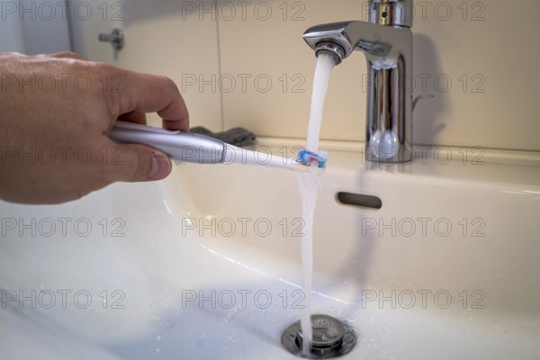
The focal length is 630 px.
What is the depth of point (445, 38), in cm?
70.9
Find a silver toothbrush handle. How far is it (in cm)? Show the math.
Pixel: (172, 142)
Edges: (112, 130), (225, 154)
Size in the image = √((225 − 112)² + (154 − 130)²) = 116 px
True size ≈ 9.6 cm
Depth = focal length × true size / size in the image = 630 × 9.6 / 116 = 52.1 cm
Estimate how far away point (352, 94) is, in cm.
78.7
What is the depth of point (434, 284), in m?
0.620
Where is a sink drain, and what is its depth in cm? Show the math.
Pixel: (322, 338)
Edges: (282, 338), (355, 337)
Size in the image = √((355 − 282)² + (338 − 337)²) = 73 px
True size ≈ 7.0 cm
Depth = focal length × true size / size in the image = 630 × 7.0 / 73 = 60.4 cm
